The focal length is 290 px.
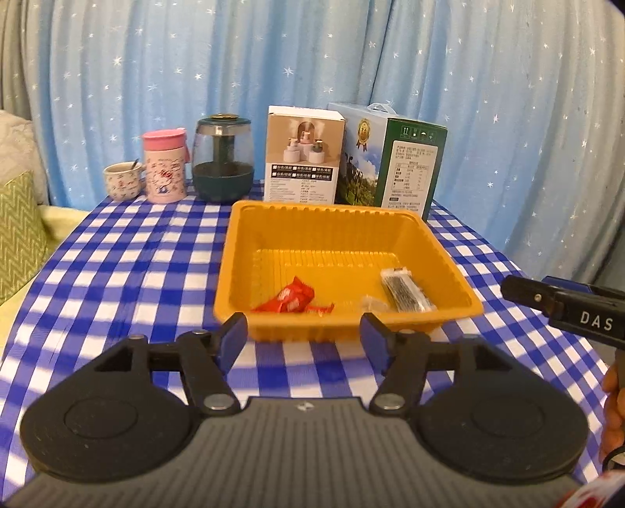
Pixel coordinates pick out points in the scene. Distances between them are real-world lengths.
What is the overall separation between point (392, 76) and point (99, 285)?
30.62 inches

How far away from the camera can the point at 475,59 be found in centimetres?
58.8

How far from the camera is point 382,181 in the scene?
45.6cm

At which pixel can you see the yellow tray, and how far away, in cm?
(348, 324), 24.0 cm

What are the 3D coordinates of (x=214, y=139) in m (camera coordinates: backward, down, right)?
(-0.500, -0.201, -0.167)

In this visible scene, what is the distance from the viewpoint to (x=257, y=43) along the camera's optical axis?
628mm

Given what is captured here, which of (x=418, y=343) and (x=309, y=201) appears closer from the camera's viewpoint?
(x=418, y=343)

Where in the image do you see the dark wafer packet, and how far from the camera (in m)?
[404, 291], 0.343 m

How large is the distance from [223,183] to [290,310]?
325 mm

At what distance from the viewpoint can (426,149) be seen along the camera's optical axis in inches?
17.40

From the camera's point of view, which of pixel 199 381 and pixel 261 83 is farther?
pixel 261 83

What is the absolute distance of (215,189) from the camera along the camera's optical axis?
529mm

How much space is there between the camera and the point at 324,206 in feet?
1.339

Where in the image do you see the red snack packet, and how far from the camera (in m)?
[291,300], 0.300 m

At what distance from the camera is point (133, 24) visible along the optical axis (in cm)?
57.5

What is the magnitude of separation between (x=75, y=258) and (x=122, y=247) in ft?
0.272

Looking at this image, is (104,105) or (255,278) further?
(104,105)

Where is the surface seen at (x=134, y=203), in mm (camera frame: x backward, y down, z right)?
(-521, -92, -347)

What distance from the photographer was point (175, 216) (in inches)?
19.20

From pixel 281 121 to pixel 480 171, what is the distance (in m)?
0.659

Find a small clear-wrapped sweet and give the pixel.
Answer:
(371, 303)
